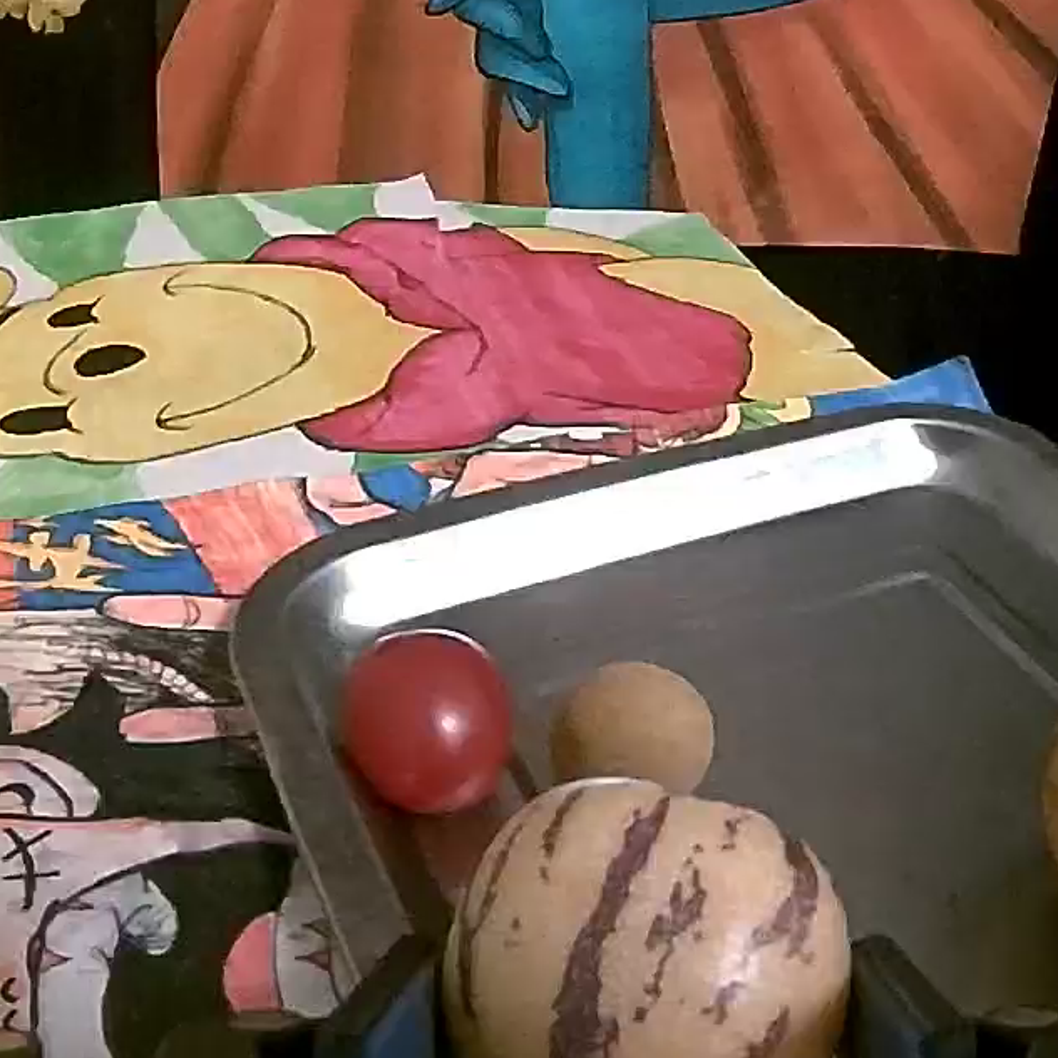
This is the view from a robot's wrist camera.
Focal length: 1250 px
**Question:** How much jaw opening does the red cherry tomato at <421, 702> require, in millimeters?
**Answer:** 29 mm

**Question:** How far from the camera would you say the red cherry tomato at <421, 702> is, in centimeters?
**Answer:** 20.9 cm

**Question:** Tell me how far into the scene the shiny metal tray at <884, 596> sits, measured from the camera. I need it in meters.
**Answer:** 0.273 m

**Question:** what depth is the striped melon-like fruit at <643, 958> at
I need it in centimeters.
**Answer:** 13.2 cm

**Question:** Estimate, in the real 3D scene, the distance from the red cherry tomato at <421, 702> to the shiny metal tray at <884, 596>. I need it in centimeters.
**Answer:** 11.3 cm

